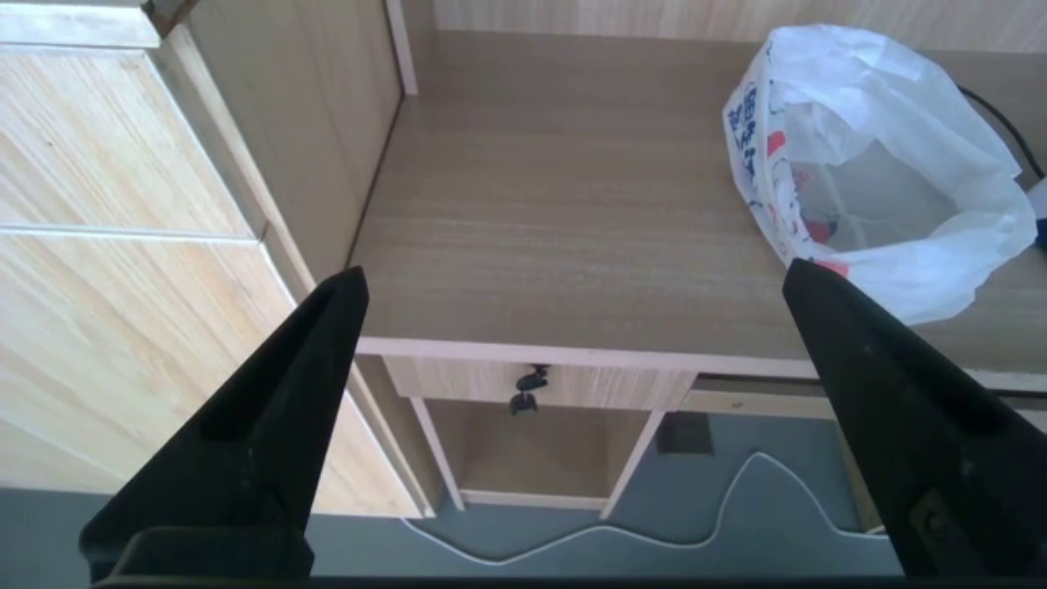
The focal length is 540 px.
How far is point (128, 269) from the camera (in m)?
0.399
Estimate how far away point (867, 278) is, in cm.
40.1
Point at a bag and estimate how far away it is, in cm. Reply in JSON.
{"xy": [877, 164], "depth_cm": 56.5}
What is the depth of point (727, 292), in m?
0.476
